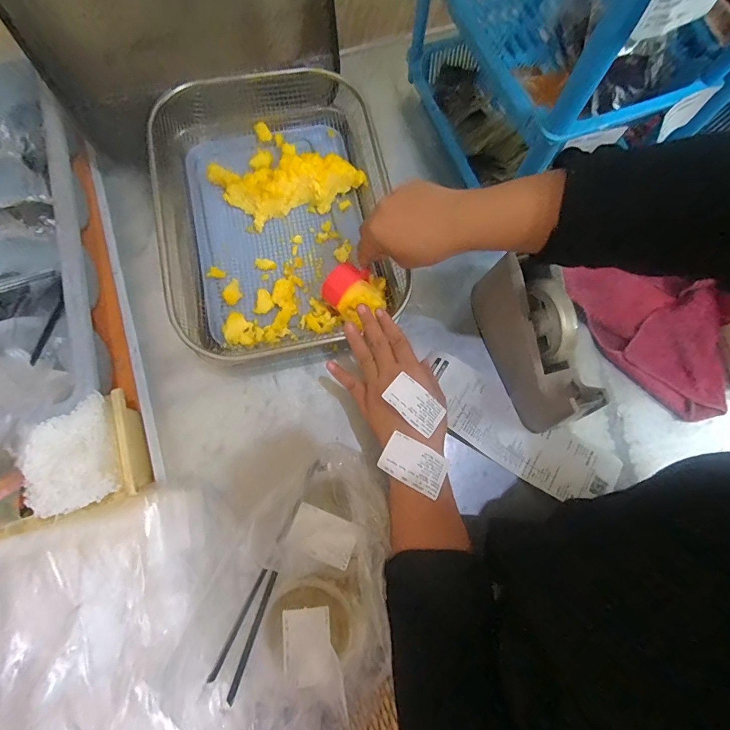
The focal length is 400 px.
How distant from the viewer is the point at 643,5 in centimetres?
26.2

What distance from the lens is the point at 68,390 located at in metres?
0.427

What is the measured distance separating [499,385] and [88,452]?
45.8 cm

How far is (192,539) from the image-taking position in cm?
43.3

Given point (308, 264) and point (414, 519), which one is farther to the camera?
point (308, 264)

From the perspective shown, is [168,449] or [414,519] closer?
[414,519]

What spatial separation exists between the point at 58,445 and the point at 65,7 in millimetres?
603

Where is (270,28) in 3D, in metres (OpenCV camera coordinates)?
(-0.154, -0.550, 0.653)

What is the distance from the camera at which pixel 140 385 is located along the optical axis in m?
0.494

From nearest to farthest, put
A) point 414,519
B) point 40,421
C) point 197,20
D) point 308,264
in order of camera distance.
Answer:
point 414,519
point 40,421
point 308,264
point 197,20

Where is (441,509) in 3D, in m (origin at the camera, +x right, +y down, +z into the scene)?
(0.070, 0.131, 0.364)

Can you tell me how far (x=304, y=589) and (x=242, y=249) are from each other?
15.96 inches

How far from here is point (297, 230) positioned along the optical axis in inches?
21.41

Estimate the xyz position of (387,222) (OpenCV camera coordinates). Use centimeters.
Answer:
(2.1, -13.6, 38.3)

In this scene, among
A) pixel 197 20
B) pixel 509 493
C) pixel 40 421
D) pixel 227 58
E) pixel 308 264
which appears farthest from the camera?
pixel 227 58

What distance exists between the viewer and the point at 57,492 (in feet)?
1.272

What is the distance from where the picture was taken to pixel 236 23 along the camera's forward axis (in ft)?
2.080

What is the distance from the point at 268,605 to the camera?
0.348 metres

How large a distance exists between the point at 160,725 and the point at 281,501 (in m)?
0.223

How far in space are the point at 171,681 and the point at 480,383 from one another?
448mm

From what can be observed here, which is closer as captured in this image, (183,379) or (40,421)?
(40,421)

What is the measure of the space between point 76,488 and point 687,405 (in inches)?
27.15

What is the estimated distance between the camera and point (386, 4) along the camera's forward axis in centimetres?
66.8
